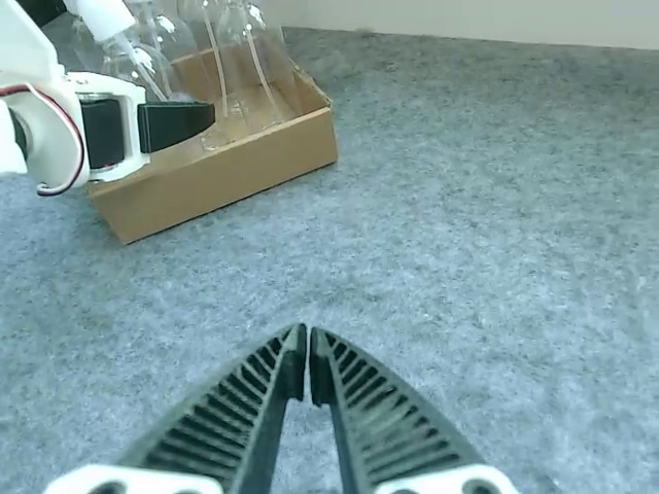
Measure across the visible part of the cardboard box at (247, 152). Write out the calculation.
Actual size ~ 15.4 cm
Edge pixels: (113, 230), (331, 105)
Size in the image = sqrt((331 - 113)**2 + (230 - 105)**2) = 251 px
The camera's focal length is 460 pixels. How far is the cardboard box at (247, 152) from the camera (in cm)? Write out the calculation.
Distance from the camera = focal length * actual size / size in the image = 460 * 15.4 / 251 = 28.2 cm
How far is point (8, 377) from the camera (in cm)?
23.4
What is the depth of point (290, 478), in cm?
18.3
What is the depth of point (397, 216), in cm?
27.6
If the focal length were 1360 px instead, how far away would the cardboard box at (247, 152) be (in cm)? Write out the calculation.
Distance from the camera = focal length * actual size / size in the image = 1360 * 15.4 / 251 = 83.4 cm
